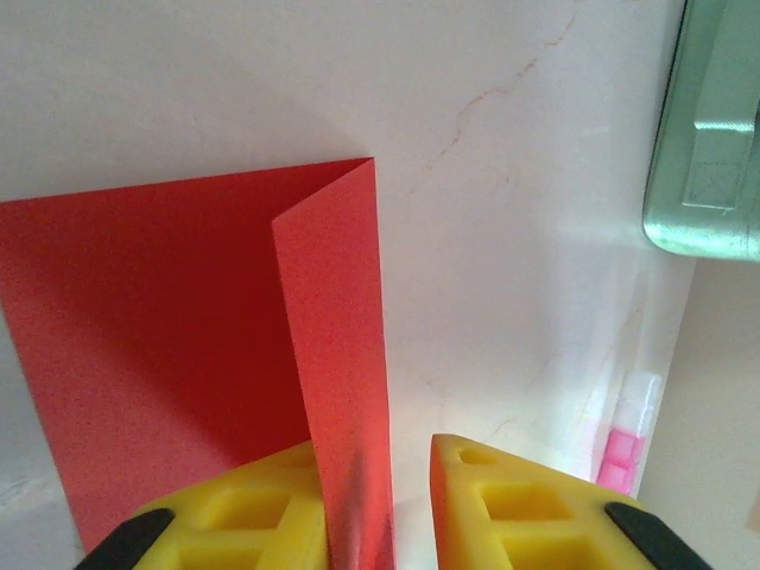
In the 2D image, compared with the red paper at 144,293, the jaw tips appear lower.
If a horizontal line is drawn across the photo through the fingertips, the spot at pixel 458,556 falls below it.
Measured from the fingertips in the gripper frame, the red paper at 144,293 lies 5.3 centimetres to the left, 2.7 centimetres up and 2.0 centimetres forward.
